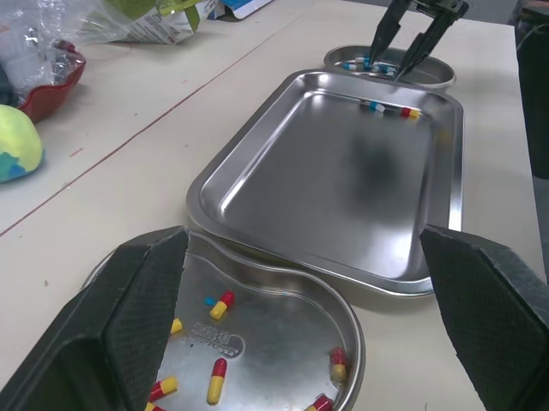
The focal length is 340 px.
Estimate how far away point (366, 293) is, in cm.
23.3
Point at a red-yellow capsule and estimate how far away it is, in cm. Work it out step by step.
Position in the image: (226, 301)
Endpoints: (214, 317), (232, 293)
Size in pixels = √((232 - 214)² + (317 - 293)²) = 30 px
Physical size ≈ 2.0 cm
Depth = focal length × physical size / size in pixels = 340 × 2.0 / 30 = 22.7 cm
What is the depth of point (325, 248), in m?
0.26
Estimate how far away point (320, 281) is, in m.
0.22
